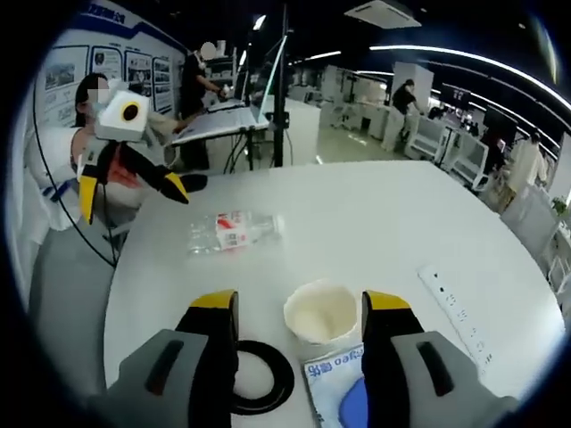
Question: the bottle @ [227, 231] how wide
Answer: about 0.059 m

Question: Which object lies further away from the lens, the bottle @ [227, 231] or the cup?
Answer: the bottle

